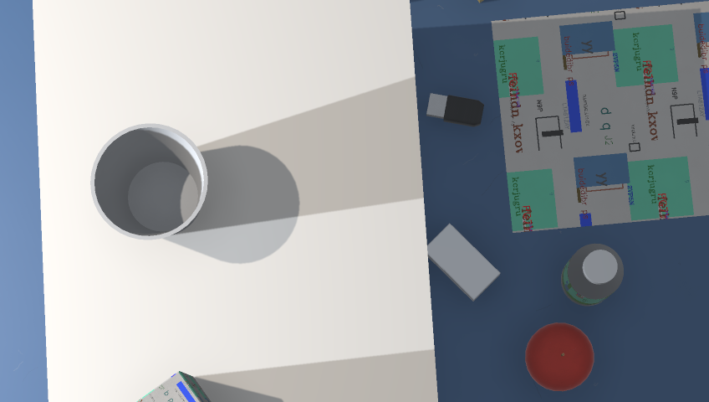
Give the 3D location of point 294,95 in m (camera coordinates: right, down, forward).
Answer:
(-0.047, -0.083, 1.411)

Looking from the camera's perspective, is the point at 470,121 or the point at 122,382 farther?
the point at 470,121

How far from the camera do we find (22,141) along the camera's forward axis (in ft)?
5.767

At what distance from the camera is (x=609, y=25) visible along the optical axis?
1.758 metres

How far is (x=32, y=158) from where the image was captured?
1755mm

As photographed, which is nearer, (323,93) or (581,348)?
(323,93)

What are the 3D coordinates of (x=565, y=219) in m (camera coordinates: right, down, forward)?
(0.204, 0.017, 1.732)

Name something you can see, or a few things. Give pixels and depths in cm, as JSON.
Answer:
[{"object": "plug", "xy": [456, 110], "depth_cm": 173.3}, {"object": "box", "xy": [461, 262], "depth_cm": 170.6}]

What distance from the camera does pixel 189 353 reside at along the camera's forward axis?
138.5 cm

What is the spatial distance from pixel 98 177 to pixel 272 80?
16.9 cm

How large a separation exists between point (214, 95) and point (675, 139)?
53.3cm

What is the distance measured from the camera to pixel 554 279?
1724 mm

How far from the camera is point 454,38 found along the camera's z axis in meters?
1.761

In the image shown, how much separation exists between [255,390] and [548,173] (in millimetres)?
478

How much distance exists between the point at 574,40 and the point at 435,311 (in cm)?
29.8

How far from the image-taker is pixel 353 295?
4.552 feet

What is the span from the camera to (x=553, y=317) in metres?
1.719
